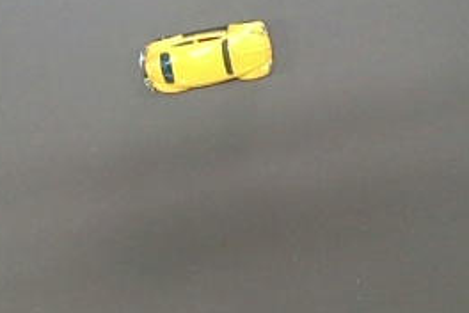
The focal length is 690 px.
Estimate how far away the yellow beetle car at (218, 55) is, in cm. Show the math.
Actual span ≈ 10.6 cm
Edges: (142, 69), (270, 47)
Apparent span = √((270 - 142)² + (69 - 47)²) = 130 px
Depth = focal length · actual span / apparent span = 690 · 10.6 / 130 = 56.3 cm
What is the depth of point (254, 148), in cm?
59.7
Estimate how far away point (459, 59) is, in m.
0.58
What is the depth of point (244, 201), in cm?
60.4
